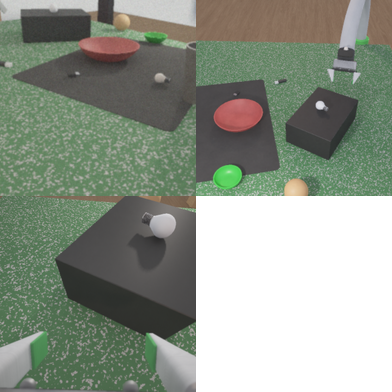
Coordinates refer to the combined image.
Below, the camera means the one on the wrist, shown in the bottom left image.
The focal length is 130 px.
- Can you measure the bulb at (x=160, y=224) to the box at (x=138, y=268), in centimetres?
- It comes to 7.0cm.
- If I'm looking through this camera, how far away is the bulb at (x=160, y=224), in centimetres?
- It's 16.0cm away.
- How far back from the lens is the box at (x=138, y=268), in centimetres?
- Approximately 14.6cm.
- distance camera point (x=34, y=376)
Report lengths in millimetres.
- Its depth is about 163mm.
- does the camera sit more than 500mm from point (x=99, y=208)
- No
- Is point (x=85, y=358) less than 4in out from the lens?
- No
